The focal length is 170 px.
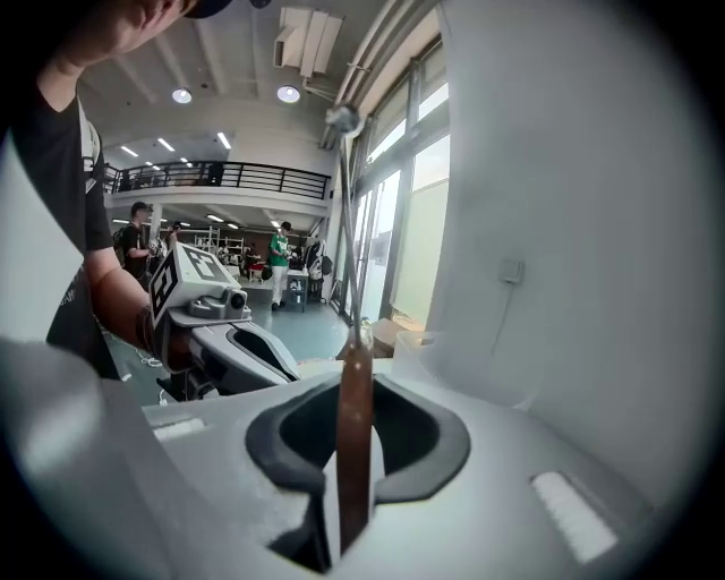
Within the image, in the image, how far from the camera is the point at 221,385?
0.098 metres

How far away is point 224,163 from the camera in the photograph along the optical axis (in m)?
3.543

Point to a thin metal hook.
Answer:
(346,205)

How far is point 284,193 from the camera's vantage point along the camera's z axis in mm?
4370

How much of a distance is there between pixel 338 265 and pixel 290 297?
1.458 meters

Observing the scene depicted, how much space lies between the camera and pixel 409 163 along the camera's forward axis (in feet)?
5.591

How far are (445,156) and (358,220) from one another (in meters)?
2.073

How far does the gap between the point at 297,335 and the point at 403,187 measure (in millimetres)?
2469

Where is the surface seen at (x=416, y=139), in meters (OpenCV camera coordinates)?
(0.575, -1.620, 1.490)

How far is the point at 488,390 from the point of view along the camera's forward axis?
0.560 metres

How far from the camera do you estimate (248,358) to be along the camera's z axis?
114mm

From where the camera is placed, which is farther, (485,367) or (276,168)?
(276,168)

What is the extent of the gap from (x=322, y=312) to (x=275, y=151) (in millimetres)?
4965

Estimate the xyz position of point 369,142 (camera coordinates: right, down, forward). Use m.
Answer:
(0.130, -3.169, 3.072)

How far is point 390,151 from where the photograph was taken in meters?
1.911

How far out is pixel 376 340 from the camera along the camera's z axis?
3.112 feet

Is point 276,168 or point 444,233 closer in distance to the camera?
point 444,233

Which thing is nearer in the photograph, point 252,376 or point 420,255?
point 252,376
